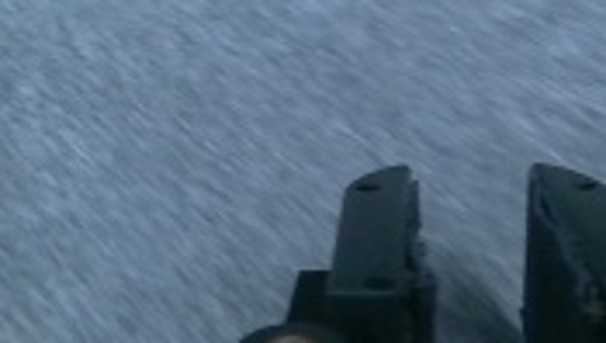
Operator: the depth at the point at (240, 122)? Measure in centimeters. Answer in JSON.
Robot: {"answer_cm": 14.0}
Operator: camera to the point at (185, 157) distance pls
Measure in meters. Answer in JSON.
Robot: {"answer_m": 0.137}
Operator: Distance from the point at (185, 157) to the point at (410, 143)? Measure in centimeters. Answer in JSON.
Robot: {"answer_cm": 4.0}
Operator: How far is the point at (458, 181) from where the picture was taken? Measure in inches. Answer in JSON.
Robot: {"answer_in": 5.1}
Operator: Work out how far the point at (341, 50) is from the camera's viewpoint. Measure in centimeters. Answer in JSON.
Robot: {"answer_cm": 14.6}
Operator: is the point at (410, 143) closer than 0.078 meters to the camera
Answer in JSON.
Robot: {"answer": false}
